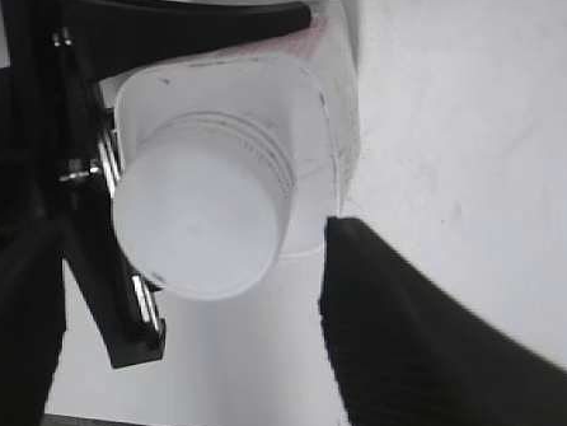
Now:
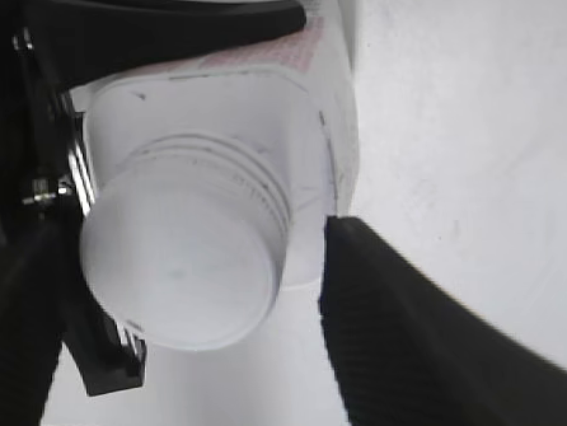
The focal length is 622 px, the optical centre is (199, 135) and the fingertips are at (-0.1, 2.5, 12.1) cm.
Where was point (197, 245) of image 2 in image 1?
[212, 201]
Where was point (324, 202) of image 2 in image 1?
[325, 173]
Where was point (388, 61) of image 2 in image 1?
[389, 54]
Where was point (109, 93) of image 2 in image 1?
[138, 80]
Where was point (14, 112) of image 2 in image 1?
[53, 101]
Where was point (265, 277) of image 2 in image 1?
[270, 228]
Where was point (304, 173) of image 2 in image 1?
[307, 146]
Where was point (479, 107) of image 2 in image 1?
[475, 95]
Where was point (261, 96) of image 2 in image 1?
[269, 78]
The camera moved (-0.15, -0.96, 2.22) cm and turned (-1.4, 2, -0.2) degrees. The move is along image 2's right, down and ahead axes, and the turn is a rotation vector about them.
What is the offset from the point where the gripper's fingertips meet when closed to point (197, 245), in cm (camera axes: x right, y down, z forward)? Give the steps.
Same point in image 1: (212, 201)
Lens distortion: small
Without the rotation = (212, 201) rotated by (1.4, -2, 0.2) degrees = (190, 186)
Parallax in y = 186 - 245 = -59 px
Pixels from centre = 186 - 135 = 51 px
Depth = (focal length × move down - pixels from centre × move ahead) / parallax = (622 × (-0.96) - 51 × 2.22) / (-59) = (-597.12 - 113.22) / (-59) = -710.34 / (-59) = 12.0 cm
Right of the camera = (x - centre x) × depth / focal length = (197 - 199) × 12.0 / 622 = 0.0 cm
Down from the camera = (y - centre y) × depth / focal length = (245 - 135) × 12.0 / 622 = 2.1 cm
Offset = (right, down, depth) - fingertips = (0.0, 2.1, 12.0) - (-0.1, 2.5, 12.1) = (0.1, -0.4, -0.1) cm
Would closing now pinch that exact spot? yes
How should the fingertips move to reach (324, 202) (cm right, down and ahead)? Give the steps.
Same point in image 1: (325, 173)
Lens distortion: small
Without the rotation = (325, 173) rotated by (1.4, -2, 0.2) degrees = (302, 158)
Parallax in y = 158 - 202 = -44 px
Pixels from centre = 158 - 135 = 23 px
Depth = (focal length × move down - pixels from centre × move ahead) / parallax = (622 × (-0.96) - 23 × 2.22) / (-44) = (-597.12 - 51.06) / (-44) = -648.18 / (-44) = 14.7 cm
Right of the camera = (x - centre x) × depth / focal length = (324 - 199) × 14.7 / 622 = 3.0 cm
Down from the camera = (y - centre y) × depth / focal length = (202 - 135) × 14.7 / 622 = 1.6 cm
Offset = (right, down, depth) - fingertips = (3.0, 1.6, 14.7) - (-0.1, 2.5, 12.1) = (3.1, -0.9, 2.6) cm
Would closing now pinch that exact spot? no
